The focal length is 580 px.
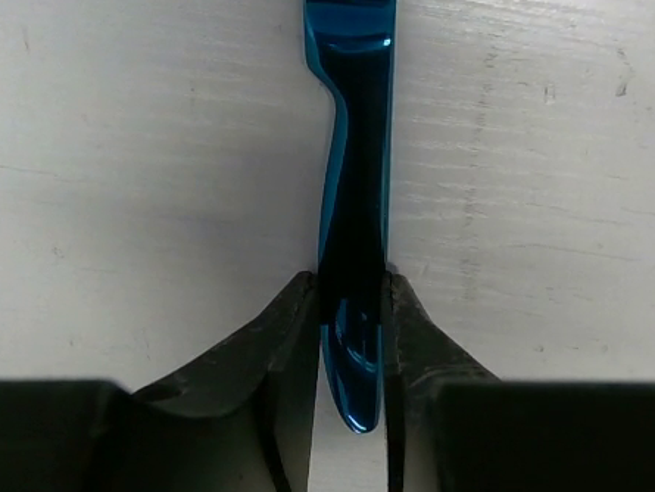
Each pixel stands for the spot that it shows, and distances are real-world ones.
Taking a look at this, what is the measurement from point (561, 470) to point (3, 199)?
0.14 meters

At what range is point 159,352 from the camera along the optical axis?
15.8 cm

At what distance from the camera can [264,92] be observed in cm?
12.5

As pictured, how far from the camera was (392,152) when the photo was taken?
13.0 centimetres

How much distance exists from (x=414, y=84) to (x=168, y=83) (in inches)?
2.07

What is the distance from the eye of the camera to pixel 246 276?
14.6 cm

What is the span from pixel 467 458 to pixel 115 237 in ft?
0.41

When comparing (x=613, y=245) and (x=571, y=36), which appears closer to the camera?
(x=571, y=36)

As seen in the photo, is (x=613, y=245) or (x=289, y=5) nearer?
(x=289, y=5)

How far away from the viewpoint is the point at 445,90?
123 mm

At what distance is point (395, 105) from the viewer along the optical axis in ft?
0.41

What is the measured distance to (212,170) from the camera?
5.25 inches

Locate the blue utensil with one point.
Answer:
(356,156)

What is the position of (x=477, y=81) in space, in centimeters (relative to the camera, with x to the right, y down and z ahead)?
(3.3, -3.6, 12.2)

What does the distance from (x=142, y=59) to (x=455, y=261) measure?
0.09m

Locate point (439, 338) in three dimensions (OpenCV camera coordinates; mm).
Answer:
(19, 16, 99)

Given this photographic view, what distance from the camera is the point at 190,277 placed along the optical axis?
147 mm

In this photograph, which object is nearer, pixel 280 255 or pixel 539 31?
pixel 539 31
